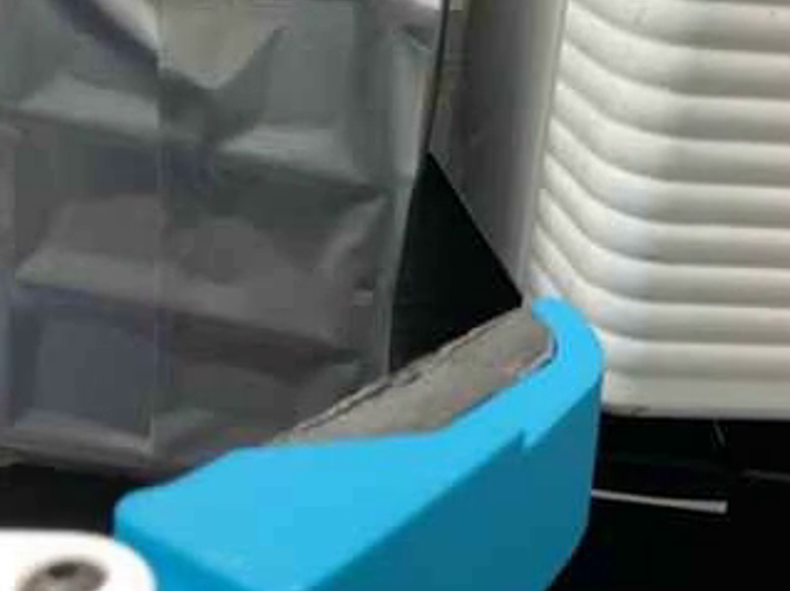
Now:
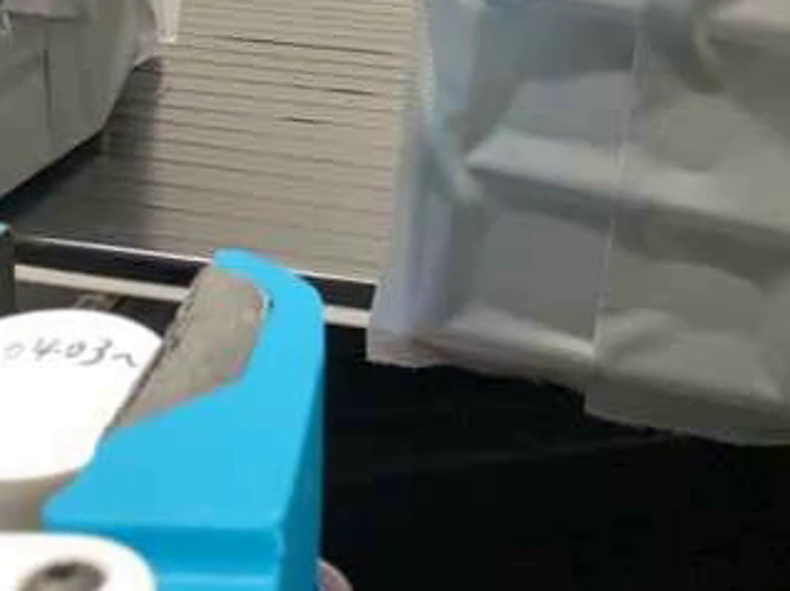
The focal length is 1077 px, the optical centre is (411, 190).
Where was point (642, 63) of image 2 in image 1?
[165, 188]
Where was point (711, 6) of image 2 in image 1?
[216, 141]
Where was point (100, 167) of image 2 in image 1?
out of view
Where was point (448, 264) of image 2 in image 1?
[8, 369]
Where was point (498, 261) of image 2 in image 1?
[55, 366]
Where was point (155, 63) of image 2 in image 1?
out of view
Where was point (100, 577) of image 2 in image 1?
on the gripper
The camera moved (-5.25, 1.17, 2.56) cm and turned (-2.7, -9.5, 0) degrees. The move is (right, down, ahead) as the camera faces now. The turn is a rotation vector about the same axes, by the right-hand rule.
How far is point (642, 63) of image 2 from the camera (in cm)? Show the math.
Same point in image 1: (165, 188)
Lens distortion: small
With the camera's turn undone = (165, 188) rotated by (2.7, 9.5, 0) degrees = (348, 138)
Disparity in x = 348 - 642 = -294 px
Pixels from centre = 348 - 411 = -63 px
Depth = (focal length * move right - pixels from centre * move ahead) / disparity = (1077 * (-5.25) - (-63) * 2.56) / (-294) = (-5654.25 - (-161.28)) / (-294) = -5492.97 / (-294) = 18.7 cm
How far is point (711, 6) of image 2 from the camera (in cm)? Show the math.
Same point in image 1: (216, 141)
Lens distortion: small
With the camera's turn undone = (216, 141) rotated by (2.7, 9.5, 0) degrees = (396, 91)
Disparity in x = 396 - 711 = -315 px
Pixels from centre = 396 - 411 = -15 px
Depth = (focal length * move right - pixels from centre * move ahead) / disparity = (1077 * (-5.25) - (-15) * 2.56) / (-315) = (-5654.25 - (-38.4)) / (-315) = -5615.85 / (-315) = 17.8 cm
